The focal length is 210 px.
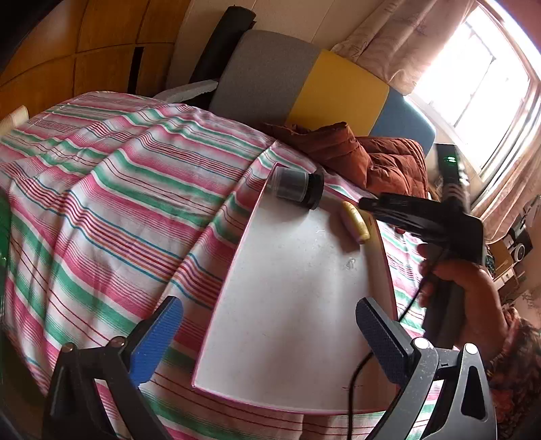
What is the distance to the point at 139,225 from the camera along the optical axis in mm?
189

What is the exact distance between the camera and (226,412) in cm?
11.1

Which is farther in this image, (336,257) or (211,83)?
(211,83)

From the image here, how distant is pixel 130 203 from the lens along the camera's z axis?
0.201 m

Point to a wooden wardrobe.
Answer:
(68, 51)

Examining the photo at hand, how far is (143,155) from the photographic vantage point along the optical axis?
0.260m

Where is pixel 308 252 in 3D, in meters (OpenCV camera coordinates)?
(0.048, 0.019, 0.245)

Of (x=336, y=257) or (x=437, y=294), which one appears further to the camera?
(x=336, y=257)

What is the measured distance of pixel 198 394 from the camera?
11.3 centimetres

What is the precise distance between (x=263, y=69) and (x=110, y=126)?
2.508 feet

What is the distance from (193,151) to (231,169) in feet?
0.245

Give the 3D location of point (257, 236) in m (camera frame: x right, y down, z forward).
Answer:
(-0.013, 0.000, 0.231)

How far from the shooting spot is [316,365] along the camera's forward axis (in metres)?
0.158

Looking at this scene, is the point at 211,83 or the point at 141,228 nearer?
the point at 141,228

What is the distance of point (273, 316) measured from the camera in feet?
0.584

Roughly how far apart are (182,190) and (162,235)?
0.249 feet

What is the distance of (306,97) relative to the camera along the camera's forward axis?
0.772 meters

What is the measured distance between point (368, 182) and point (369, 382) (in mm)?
412
